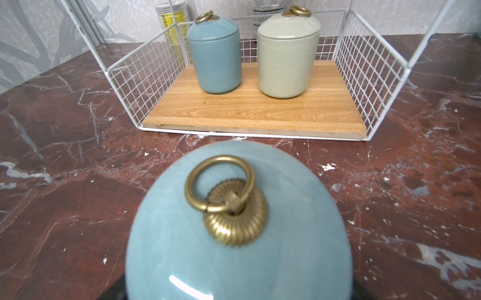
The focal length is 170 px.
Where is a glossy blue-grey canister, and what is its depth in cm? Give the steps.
Position in the image: (213, 35)
Edge pixels: (190, 54), (240, 49)
Apparent size = sqrt((240 - 190)^2 + (54 - 49)^2) = 50 px
Physical size: about 7.0 cm
Distance from the camera = focal length * physical size / apparent size = 170 * 7.0 / 50 = 23.8 cm
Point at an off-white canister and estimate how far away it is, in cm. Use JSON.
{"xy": [288, 33], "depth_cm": 19.0}
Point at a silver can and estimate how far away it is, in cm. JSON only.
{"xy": [264, 10], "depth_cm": 39.8}
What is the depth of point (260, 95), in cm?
25.9
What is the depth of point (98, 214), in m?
0.172
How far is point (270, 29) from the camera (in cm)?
20.1
